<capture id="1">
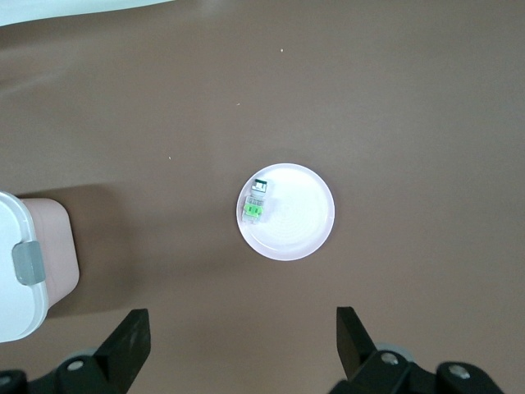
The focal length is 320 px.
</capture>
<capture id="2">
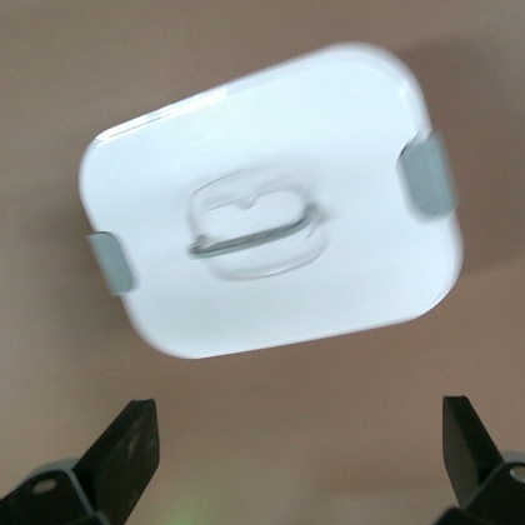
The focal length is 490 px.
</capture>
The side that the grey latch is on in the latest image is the right.
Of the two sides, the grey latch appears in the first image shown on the left.
